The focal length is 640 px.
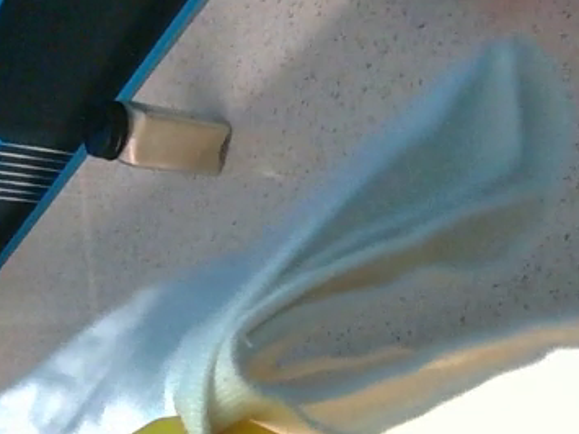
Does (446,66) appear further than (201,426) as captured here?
Yes

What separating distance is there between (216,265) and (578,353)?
10.40 inches

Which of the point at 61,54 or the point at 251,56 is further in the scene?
the point at 61,54

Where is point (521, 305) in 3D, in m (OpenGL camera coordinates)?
(0.114, -0.044, -0.335)

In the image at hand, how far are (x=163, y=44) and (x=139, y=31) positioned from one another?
0.028 m

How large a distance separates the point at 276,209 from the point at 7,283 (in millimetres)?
529

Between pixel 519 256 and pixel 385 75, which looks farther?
pixel 385 75

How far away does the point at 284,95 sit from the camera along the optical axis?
1.513 ft

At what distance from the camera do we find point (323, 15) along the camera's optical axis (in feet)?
1.436

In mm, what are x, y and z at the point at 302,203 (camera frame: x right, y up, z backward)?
(8, 9, -441)

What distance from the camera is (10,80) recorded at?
582mm

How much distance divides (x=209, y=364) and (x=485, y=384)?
25.8cm

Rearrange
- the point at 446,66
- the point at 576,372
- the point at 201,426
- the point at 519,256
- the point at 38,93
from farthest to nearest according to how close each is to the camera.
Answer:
1. the point at 38,93
2. the point at 446,66
3. the point at 519,256
4. the point at 576,372
5. the point at 201,426

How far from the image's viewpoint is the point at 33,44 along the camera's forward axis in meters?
0.553

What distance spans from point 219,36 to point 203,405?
1.532 feet

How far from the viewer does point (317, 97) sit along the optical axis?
0.438 metres

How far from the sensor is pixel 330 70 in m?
0.431

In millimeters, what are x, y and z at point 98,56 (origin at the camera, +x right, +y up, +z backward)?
(-184, 155, -597)

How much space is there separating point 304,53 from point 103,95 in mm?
285

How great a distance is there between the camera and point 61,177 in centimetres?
74.6

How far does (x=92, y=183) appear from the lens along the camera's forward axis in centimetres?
66.1

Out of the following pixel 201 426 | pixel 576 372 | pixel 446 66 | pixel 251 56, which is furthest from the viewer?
pixel 251 56

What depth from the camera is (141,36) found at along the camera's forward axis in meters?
0.592
